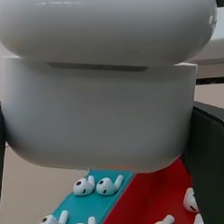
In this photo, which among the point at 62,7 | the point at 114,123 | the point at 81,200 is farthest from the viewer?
the point at 81,200

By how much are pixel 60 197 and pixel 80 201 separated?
26mm

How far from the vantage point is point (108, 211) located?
8.62 inches

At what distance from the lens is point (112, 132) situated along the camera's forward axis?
0.091m

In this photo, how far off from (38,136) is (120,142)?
0.021 metres

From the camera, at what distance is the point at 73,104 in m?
0.088

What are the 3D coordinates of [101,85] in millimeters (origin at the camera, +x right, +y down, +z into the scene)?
(-3, -7, 87)

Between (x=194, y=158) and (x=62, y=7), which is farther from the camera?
(x=194, y=158)

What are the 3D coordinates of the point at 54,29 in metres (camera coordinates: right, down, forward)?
(-0.012, -0.017, 0.072)

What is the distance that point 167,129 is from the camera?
0.300 ft

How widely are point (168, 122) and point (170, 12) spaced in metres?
0.029

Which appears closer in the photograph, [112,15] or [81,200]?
[112,15]

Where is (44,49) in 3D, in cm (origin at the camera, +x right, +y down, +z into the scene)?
(-1.5, -1.4, 7.5)

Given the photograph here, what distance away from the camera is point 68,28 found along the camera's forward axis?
72 millimetres

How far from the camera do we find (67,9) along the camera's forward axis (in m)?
0.070

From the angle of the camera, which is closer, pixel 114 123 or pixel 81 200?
pixel 114 123

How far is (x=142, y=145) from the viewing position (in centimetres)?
9.2

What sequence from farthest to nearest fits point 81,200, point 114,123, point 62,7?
1. point 81,200
2. point 114,123
3. point 62,7

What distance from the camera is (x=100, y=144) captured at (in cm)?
9.2

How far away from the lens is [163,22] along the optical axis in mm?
73

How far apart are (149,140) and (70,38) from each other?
34mm

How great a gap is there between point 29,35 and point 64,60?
11 mm

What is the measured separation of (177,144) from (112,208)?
0.456 feet
